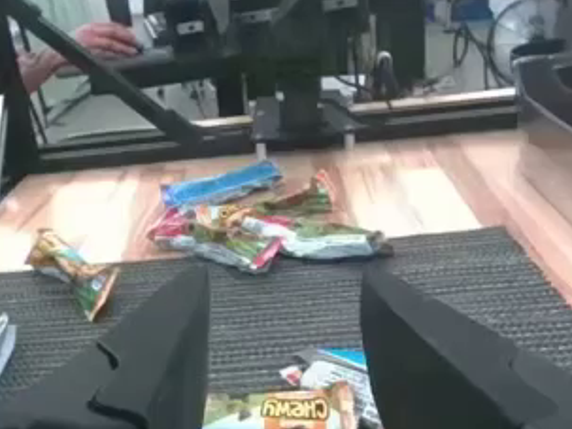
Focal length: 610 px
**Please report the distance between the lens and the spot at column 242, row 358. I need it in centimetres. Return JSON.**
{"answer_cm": 39.3}

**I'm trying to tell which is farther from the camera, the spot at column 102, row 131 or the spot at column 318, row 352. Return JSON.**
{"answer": "spot at column 102, row 131"}

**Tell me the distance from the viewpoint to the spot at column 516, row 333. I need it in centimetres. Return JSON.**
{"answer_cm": 39.7}

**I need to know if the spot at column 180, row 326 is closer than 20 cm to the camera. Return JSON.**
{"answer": true}

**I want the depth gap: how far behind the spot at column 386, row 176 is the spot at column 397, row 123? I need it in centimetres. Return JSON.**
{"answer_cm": 10.8}

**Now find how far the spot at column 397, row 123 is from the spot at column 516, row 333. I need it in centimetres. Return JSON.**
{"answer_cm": 41.5}

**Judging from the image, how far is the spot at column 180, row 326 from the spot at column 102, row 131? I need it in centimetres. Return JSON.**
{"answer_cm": 82.2}

